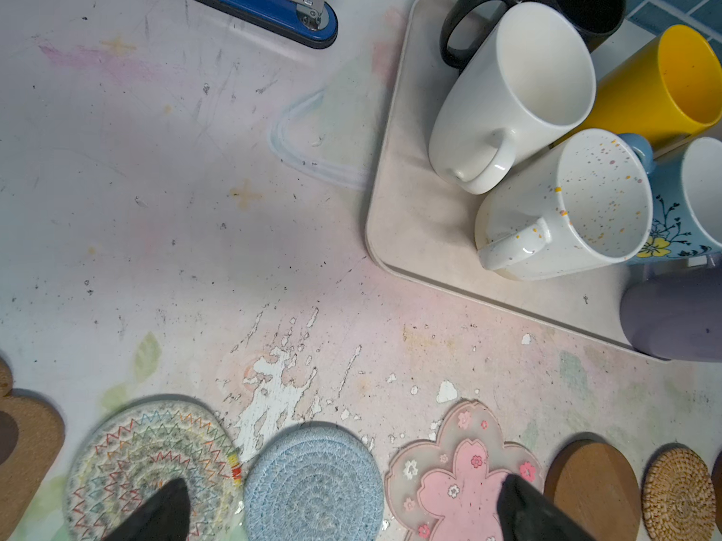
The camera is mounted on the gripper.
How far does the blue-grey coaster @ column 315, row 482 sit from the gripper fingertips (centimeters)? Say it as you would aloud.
seventeen centimetres
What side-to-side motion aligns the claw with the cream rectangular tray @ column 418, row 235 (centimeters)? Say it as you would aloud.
seven centimetres to the right
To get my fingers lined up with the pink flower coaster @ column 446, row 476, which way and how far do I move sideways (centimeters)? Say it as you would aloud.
nine centimetres to the right
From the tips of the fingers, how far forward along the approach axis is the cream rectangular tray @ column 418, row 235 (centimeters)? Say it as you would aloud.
twenty-two centimetres
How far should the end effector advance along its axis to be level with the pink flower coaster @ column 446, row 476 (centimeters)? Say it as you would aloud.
twelve centimetres
